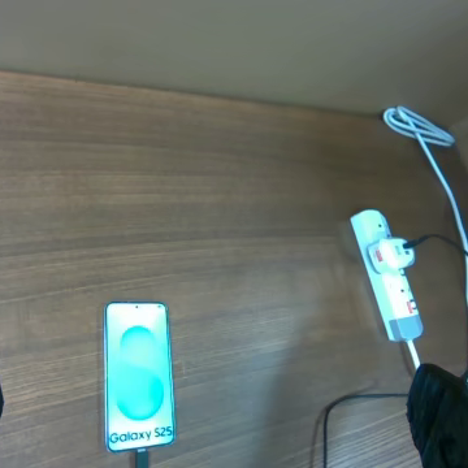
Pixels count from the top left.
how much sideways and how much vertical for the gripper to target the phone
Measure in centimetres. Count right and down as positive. -7, +27
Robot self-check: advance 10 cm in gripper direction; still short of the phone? yes
